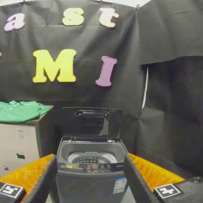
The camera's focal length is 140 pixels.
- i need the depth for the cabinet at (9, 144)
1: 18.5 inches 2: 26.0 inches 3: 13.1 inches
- 1: 18.5 inches
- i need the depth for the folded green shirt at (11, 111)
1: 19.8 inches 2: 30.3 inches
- 1: 19.8 inches
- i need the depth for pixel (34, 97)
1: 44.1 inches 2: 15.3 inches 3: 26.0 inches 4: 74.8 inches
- 1: 44.1 inches
